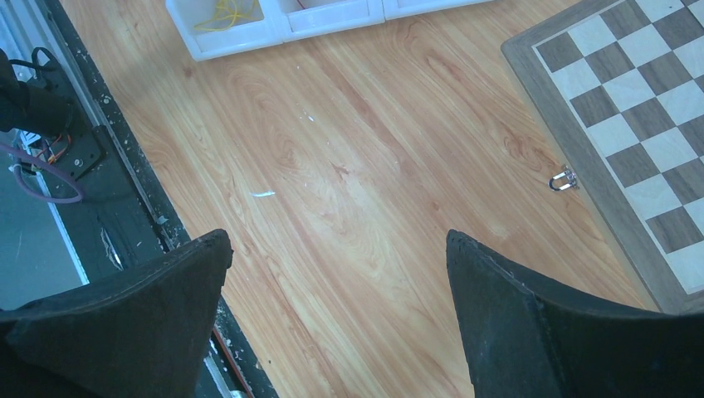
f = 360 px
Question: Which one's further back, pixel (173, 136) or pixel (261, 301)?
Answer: pixel (173, 136)

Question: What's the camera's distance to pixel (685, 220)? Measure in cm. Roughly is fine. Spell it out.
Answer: twenty-nine centimetres

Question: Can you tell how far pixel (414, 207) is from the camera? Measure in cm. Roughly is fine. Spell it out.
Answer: thirty-eight centimetres

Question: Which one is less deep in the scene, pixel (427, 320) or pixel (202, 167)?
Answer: pixel (427, 320)

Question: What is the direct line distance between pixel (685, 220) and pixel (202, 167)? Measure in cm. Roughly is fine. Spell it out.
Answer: forty-nine centimetres

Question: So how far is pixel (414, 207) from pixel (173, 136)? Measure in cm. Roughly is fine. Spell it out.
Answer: thirty-three centimetres

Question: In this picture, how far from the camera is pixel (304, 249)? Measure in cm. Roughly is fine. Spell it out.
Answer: forty centimetres

